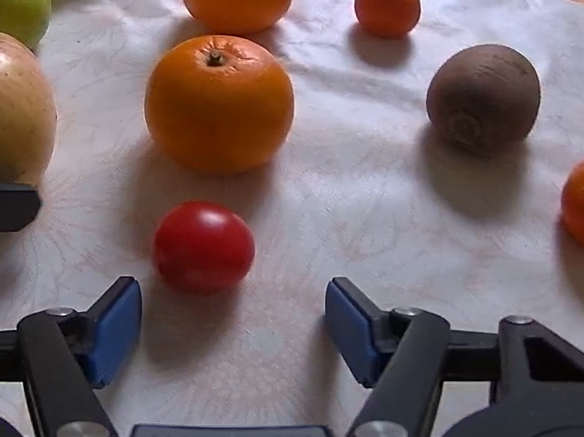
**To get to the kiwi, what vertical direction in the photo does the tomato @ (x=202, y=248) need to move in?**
up

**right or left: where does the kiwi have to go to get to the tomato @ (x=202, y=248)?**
left

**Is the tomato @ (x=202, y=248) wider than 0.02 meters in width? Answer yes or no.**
yes

